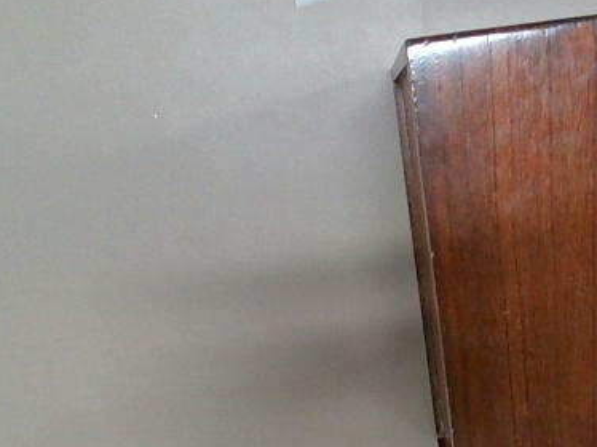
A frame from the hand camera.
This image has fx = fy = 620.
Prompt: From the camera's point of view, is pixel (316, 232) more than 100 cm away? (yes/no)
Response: no

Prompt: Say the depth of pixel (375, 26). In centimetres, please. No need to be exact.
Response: 51

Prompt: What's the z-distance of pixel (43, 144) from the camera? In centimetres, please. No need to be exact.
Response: 56

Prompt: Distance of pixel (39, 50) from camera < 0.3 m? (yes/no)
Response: no

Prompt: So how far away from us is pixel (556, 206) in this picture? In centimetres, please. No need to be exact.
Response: 32

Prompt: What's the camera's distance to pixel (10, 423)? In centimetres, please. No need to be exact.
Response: 61

